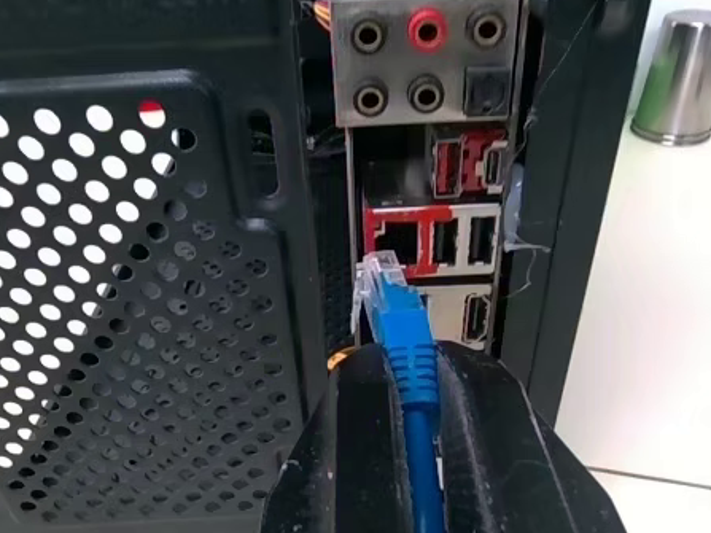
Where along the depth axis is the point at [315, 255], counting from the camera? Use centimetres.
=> About 15.0 cm
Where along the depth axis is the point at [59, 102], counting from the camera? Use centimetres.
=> About 12.6 cm
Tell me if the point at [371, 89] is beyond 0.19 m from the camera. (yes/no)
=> No
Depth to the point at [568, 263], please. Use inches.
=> About 6.1 in
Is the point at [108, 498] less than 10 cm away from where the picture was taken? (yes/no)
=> No
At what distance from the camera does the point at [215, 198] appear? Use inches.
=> About 5.5 in
